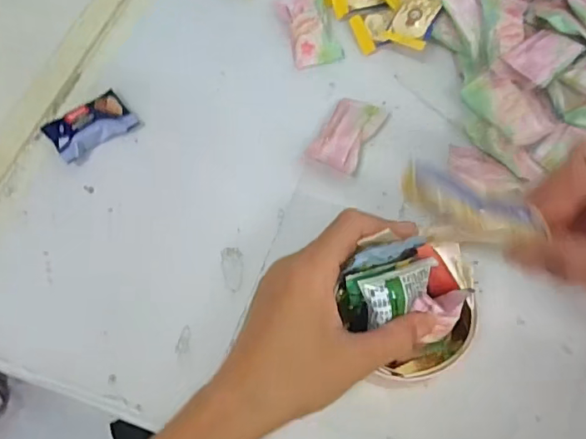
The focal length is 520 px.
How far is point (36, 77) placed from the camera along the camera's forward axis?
399 mm

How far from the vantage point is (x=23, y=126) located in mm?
384

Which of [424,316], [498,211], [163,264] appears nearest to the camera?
[498,211]

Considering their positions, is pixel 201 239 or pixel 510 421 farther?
pixel 201 239

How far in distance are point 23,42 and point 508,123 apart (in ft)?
1.211

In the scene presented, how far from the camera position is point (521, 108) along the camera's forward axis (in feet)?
1.174

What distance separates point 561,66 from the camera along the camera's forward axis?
36.4 cm

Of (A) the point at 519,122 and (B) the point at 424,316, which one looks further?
(A) the point at 519,122

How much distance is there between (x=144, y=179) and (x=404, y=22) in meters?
0.222

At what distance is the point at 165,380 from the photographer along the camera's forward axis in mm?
318

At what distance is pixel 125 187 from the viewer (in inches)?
14.49

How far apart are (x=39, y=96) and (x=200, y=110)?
0.384 feet

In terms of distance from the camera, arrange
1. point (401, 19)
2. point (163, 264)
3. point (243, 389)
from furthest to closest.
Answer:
point (401, 19) → point (163, 264) → point (243, 389)

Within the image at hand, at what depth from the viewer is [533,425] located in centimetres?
30.4

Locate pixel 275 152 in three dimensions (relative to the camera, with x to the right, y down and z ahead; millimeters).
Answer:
(-12, -48, 375)

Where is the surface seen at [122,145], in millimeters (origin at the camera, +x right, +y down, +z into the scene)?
(-120, -52, 376)

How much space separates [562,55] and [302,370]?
0.295 metres

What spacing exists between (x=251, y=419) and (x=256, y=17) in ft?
1.030

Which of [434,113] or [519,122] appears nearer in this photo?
[519,122]

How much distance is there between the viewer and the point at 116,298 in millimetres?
343

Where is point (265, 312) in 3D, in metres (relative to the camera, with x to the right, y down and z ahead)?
(-0.013, 0.047, 0.267)

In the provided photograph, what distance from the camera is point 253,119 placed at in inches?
15.24

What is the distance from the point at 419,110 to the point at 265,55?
129 millimetres
